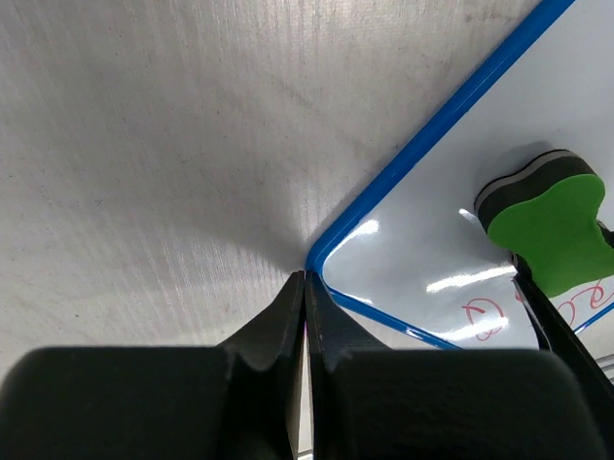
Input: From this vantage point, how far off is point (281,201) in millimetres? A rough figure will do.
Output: about 132 mm
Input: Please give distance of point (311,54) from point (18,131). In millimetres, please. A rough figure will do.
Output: about 79 mm
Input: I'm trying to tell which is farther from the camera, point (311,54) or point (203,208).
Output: point (203,208)
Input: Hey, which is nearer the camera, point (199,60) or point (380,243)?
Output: point (199,60)
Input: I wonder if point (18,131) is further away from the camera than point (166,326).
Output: no
